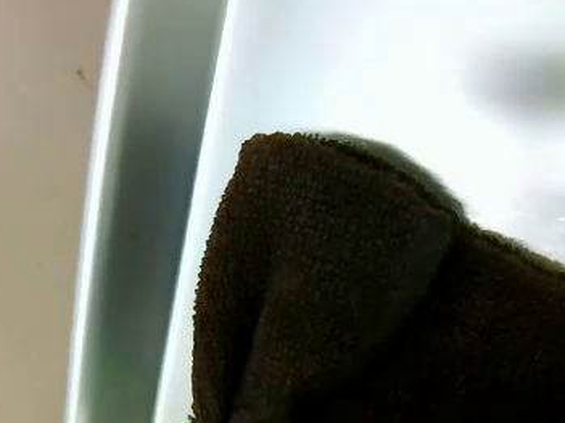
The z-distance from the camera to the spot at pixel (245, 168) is 13 cm.
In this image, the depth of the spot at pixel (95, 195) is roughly 14 cm.
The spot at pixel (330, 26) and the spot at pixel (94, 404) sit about 12 cm from each other.
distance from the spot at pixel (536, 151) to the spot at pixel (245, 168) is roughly 7 cm
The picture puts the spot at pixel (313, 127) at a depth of 14 cm.
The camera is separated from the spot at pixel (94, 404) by 15 cm.
